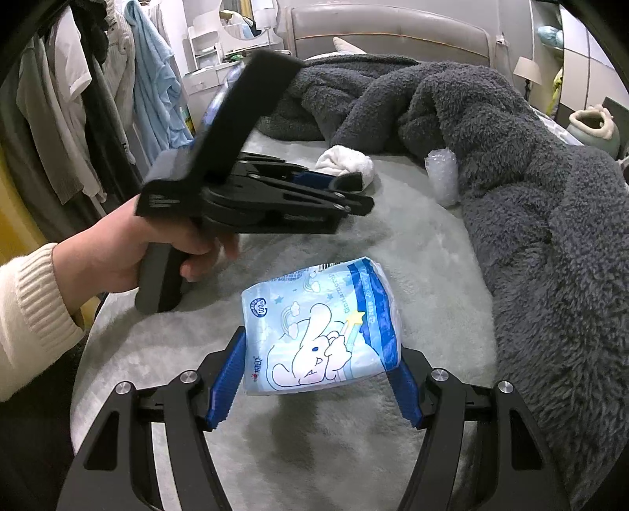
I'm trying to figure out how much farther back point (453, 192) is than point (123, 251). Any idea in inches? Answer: 3.9
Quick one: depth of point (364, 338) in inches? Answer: 3.5
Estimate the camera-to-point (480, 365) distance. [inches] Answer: 4.8
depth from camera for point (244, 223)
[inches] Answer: 4.8
